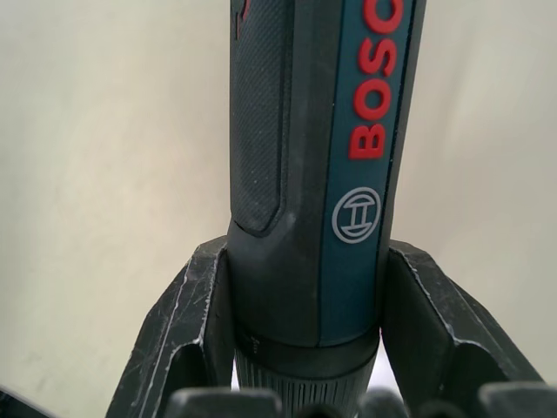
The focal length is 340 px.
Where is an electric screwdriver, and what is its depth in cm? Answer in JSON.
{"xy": [322, 69], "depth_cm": 5.7}
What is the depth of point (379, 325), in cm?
8.3
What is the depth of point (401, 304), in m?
0.07
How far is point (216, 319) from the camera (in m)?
0.07
